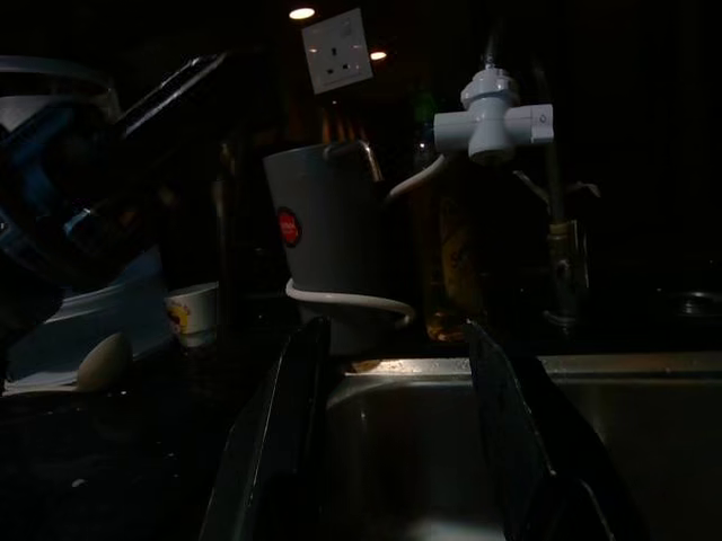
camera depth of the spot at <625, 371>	393 millimeters
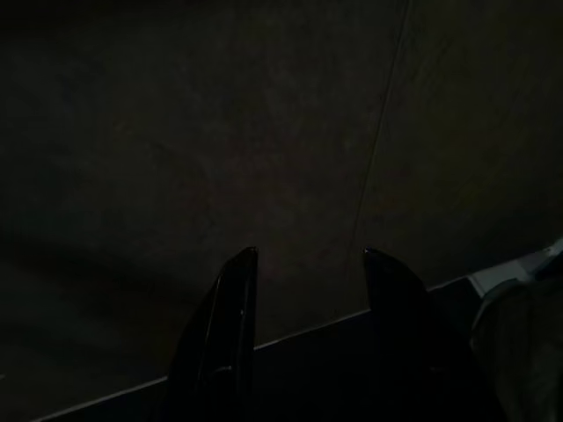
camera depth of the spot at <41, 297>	356 millimeters
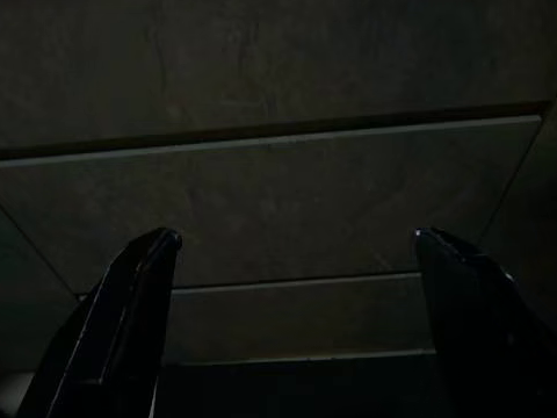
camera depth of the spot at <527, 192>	433 millimeters
